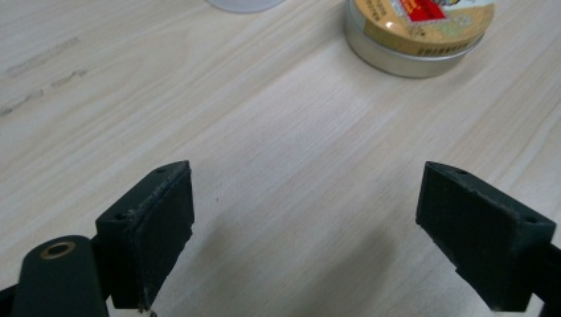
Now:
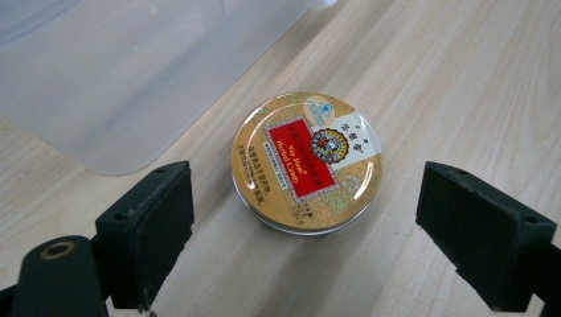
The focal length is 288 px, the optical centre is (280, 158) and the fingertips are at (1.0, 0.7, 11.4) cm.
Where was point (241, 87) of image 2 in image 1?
out of view
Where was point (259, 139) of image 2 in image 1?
out of view
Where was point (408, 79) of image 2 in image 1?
out of view
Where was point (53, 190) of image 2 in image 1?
[183, 15]
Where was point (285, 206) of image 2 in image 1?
[400, 25]
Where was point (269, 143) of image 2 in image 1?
out of view
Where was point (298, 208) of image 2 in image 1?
[412, 28]
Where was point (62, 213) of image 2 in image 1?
[189, 31]
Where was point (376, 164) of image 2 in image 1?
[488, 10]
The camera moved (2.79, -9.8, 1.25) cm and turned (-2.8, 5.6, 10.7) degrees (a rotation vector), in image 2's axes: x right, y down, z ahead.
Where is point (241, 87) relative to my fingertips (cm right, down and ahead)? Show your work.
In image 1: out of view, so can't triangulate
Depth by eye ≈ 17.8 cm
Right of the camera = (x − centre x) × depth / focal length = (241 − 280) × 17.8 / 288 = -2.4 cm
Down from the camera = (y − centre y) × depth / focal length = (87 − 158) × 17.8 / 288 = -4.4 cm
From the fingertips = (right, down, depth) − fingertips = (-2.4, -4.4, 17.8) − (1.0, 0.7, 11.4) = (-3.4, -5.1, 6.4) cm
Would closing now pinch that exact spot? no
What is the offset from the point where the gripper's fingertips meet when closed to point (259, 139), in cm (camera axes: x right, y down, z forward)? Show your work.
In image 1: out of view, so can't triangulate
Depth by eye ≈ 13.6 cm
Right of the camera = (x − centre x) × depth / focal length = (259 − 280) × 13.6 / 288 = -1.0 cm
Down from the camera = (y − centre y) × depth / focal length = (139 − 158) × 13.6 / 288 = -0.9 cm
From the fingertips = (right, down, depth) − fingertips = (-1.0, -0.9, 13.6) − (1.0, 0.7, 11.4) = (-2.0, -1.6, 2.2) cm
Would closing now pinch that exact spot? no
